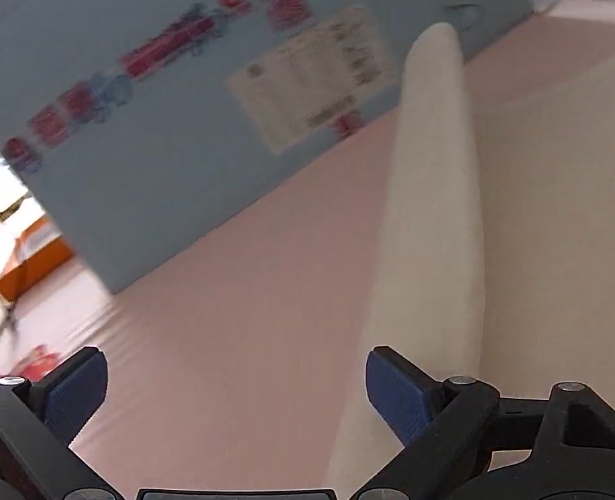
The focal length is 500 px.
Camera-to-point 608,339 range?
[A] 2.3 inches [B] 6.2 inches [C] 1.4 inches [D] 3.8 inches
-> [B] 6.2 inches
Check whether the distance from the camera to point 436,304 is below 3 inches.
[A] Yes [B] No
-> [B] No
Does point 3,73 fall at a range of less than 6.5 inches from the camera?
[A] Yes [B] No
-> [B] No
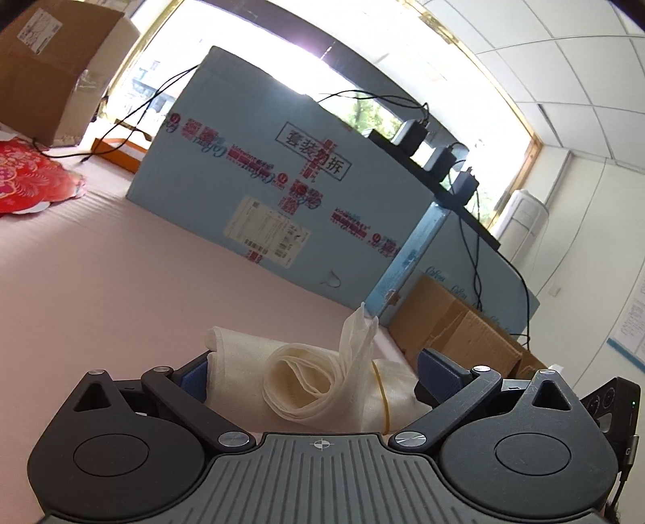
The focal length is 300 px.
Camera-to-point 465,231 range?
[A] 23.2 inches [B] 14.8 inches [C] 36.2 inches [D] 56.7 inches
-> [A] 23.2 inches
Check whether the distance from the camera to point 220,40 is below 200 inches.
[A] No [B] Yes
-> [B] Yes
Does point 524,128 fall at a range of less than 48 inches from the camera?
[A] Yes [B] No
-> [B] No
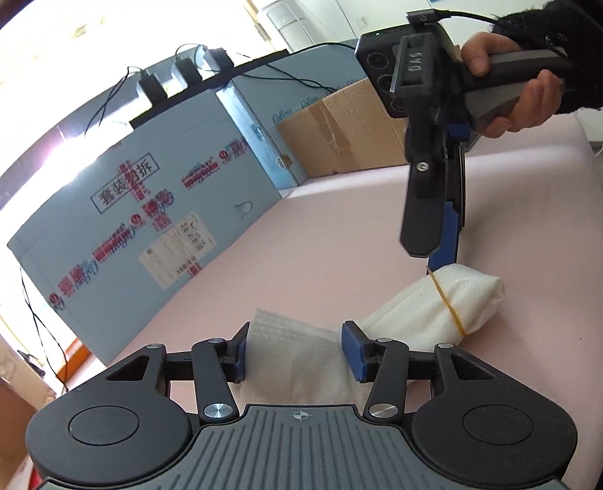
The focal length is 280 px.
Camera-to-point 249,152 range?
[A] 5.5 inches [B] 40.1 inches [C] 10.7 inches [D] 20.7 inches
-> [D] 20.7 inches
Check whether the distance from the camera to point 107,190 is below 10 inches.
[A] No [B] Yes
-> [A] No
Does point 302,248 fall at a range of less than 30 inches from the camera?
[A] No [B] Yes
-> [B] Yes
